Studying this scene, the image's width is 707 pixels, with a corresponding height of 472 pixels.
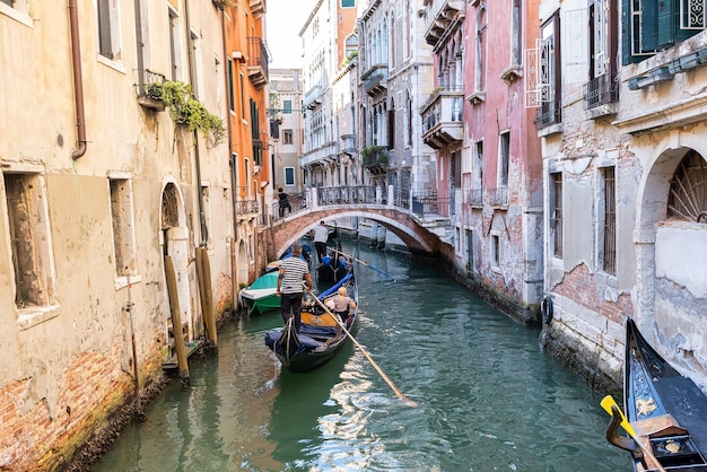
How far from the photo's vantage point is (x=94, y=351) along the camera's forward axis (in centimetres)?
517

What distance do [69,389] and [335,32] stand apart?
2895cm

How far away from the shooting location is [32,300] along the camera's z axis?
175 inches

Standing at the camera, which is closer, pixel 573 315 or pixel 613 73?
pixel 613 73

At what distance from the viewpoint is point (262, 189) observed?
17.3 metres

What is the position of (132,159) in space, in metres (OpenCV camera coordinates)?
(-2.09, -0.72, 6.30)

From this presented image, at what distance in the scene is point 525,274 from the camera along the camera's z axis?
9922mm

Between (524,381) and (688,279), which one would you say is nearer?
(688,279)

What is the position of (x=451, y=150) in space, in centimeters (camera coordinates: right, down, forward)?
(231, -201, 1573)

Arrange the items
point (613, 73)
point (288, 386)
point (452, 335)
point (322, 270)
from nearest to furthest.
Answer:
1. point (613, 73)
2. point (288, 386)
3. point (452, 335)
4. point (322, 270)

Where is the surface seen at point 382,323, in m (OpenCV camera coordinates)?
(0.48, 1.45, 11.05)

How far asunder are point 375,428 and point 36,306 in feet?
10.2

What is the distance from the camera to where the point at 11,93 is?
400 cm

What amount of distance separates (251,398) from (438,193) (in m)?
11.4

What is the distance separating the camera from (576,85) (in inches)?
283

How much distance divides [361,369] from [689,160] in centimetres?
441

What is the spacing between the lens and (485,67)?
12.4m

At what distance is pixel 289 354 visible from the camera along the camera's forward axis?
7.14 meters

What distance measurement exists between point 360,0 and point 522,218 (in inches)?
791

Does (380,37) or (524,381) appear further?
(380,37)

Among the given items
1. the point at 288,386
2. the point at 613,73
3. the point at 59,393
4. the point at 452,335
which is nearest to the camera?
the point at 59,393

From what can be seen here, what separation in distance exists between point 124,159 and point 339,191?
12.1 m

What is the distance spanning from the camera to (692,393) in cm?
459
